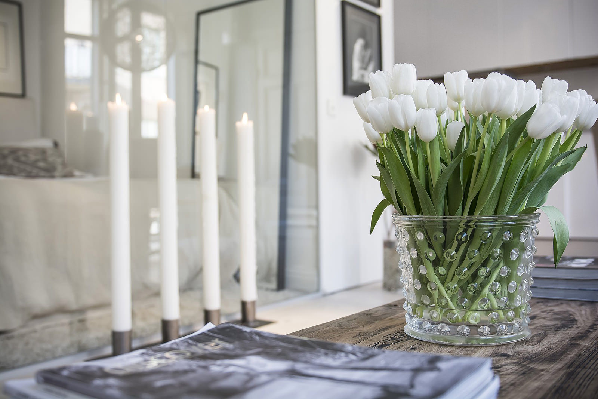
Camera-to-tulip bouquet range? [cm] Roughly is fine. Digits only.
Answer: 108
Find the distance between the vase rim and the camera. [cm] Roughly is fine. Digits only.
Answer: 104
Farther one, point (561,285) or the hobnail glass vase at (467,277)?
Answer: point (561,285)
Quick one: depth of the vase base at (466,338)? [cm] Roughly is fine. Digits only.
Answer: 106
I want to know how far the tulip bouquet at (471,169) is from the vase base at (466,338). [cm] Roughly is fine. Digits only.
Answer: 23
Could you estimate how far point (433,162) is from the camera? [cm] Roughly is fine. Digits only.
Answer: 107
